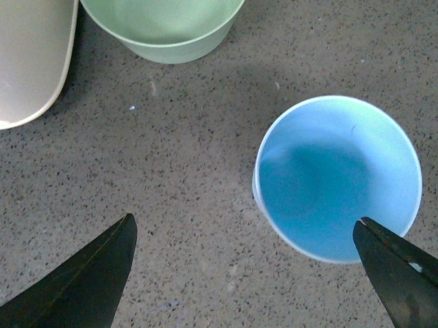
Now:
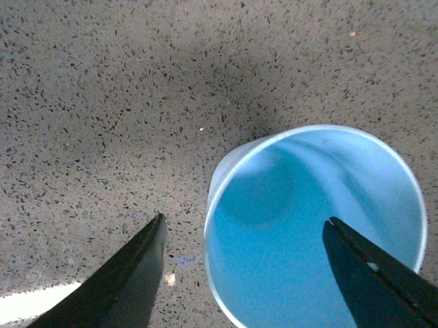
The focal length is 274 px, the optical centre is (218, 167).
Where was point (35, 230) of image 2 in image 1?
out of view
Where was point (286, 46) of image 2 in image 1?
out of view
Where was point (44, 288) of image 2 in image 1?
out of view
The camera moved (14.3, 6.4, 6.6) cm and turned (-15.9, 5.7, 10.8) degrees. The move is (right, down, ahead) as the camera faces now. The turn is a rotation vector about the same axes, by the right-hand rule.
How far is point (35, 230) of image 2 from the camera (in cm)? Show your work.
Match in image 1: out of view, so can't triangulate
Depth ≈ 15.6 cm
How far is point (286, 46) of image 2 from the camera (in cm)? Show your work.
Match in image 1: out of view, so can't triangulate
Depth ≈ 16.2 cm
